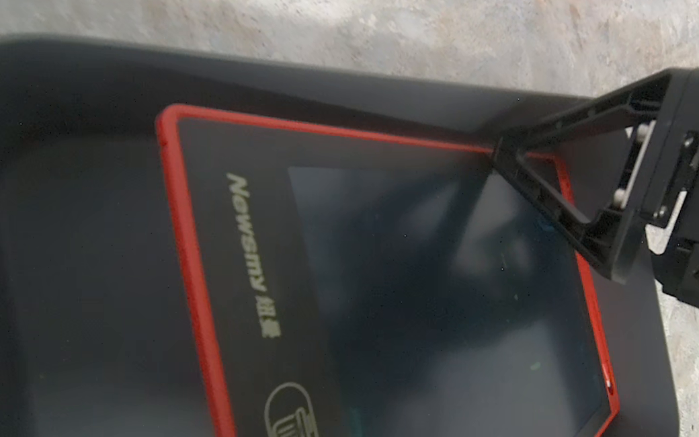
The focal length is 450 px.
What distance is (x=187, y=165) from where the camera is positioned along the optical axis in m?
0.105

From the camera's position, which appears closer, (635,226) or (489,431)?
(635,226)

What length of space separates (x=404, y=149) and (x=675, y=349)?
27.3 cm

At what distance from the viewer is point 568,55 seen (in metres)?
0.281

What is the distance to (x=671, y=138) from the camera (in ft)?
0.436

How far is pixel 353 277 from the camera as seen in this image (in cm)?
14.5

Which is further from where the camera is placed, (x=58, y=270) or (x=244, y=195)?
(x=58, y=270)

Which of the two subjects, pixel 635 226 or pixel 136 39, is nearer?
pixel 635 226

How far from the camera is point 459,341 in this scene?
0.577 ft

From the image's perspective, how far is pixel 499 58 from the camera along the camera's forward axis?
0.247 metres

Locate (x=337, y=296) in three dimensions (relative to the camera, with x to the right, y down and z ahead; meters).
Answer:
(-0.003, 0.023, 0.140)

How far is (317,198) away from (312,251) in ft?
0.048

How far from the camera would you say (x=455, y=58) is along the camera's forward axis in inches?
9.07

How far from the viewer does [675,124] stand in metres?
0.133

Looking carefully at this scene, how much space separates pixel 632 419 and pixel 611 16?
269 mm

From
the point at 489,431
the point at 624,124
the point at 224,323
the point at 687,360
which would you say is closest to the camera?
the point at 224,323

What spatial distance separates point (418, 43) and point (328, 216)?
0.388 ft

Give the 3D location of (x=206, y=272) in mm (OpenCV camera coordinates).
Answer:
(-28, 11, 100)

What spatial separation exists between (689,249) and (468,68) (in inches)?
5.45

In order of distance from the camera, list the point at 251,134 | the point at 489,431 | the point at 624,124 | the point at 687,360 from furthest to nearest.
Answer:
1. the point at 687,360
2. the point at 489,431
3. the point at 624,124
4. the point at 251,134

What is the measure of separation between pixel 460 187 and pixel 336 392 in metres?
0.106

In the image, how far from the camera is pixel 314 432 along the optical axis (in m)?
0.111

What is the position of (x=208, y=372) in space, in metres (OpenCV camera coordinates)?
(-0.027, 0.029, 0.096)
